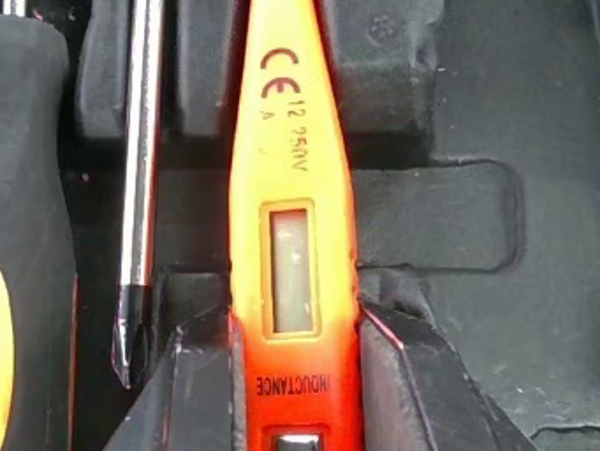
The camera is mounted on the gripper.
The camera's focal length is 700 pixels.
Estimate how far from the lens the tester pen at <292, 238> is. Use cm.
9 cm
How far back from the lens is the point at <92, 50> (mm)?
106 mm
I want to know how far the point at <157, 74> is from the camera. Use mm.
105 mm
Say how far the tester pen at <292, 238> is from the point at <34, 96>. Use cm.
4 cm
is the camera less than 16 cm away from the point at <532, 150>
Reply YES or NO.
YES
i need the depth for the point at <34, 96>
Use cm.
10 cm
